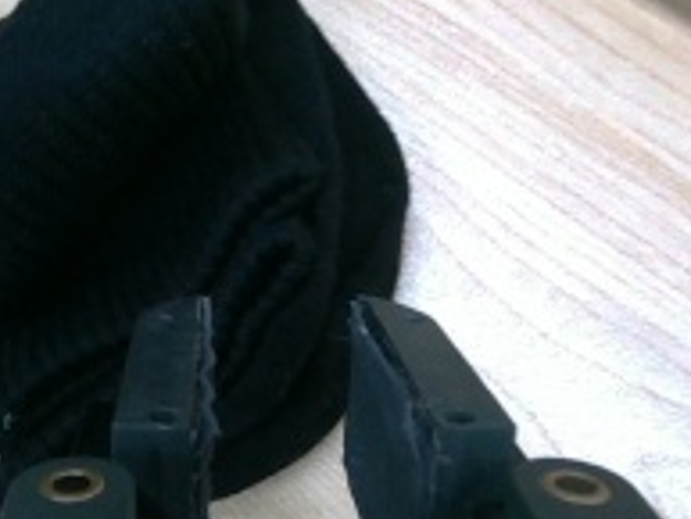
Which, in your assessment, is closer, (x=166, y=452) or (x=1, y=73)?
(x=166, y=452)

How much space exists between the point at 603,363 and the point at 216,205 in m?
0.074

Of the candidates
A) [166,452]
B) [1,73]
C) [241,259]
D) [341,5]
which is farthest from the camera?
[341,5]

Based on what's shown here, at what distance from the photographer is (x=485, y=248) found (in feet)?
0.501

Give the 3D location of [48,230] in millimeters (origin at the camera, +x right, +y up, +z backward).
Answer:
(-48, 5, -121)

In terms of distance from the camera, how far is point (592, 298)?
14.9cm

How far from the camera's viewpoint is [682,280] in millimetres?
149

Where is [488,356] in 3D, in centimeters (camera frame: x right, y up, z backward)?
(2.5, -1.8, -14.7)

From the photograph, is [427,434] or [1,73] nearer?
[427,434]

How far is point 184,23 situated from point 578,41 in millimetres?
82

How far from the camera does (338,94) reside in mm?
151

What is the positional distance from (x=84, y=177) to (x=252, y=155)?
0.030 meters

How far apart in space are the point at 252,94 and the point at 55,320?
5.3 centimetres

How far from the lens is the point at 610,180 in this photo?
15.5 centimetres

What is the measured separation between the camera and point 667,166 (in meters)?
0.155

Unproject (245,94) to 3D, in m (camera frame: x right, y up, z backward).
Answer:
(-0.018, 0.029, -0.138)

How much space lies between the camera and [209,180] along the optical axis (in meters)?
0.136

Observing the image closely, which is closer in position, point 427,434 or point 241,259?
point 427,434

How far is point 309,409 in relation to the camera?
141mm

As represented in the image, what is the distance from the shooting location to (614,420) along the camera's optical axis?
143 mm

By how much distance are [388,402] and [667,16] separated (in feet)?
0.381

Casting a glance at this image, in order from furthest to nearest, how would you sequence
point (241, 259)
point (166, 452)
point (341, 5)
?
point (341, 5) > point (241, 259) > point (166, 452)

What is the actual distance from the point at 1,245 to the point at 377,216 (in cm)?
6.8
